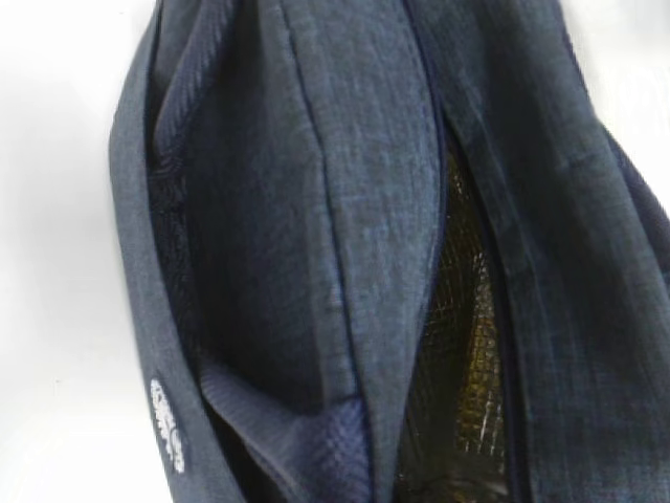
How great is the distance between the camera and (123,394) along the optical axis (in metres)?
0.274

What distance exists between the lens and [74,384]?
26.9 centimetres

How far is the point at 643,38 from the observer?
16.97 inches

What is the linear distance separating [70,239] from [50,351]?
60 millimetres

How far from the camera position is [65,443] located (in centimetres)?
26.2

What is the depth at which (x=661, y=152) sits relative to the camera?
0.411m

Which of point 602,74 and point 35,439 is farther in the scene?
point 602,74

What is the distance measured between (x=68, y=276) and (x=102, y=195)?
0.048 metres

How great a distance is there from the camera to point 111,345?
0.277 meters

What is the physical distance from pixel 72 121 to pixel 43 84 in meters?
0.027

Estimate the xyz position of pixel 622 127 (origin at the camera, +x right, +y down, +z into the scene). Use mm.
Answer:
(225, -84, 407)

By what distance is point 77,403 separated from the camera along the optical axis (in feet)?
0.877

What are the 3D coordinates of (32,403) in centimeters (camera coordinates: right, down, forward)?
(-15.3, 8.5, 26.3)

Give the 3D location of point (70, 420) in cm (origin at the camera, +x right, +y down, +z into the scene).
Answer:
(-13.5, 9.5, 26.5)

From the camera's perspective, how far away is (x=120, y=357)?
0.277 metres

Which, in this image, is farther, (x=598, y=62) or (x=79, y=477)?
(x=598, y=62)

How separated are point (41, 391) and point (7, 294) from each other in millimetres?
53

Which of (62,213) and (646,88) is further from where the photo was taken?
(646,88)

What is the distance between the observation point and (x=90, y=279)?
282mm

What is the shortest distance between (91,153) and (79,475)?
17.1 centimetres

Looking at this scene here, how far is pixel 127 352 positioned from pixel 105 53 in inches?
6.99
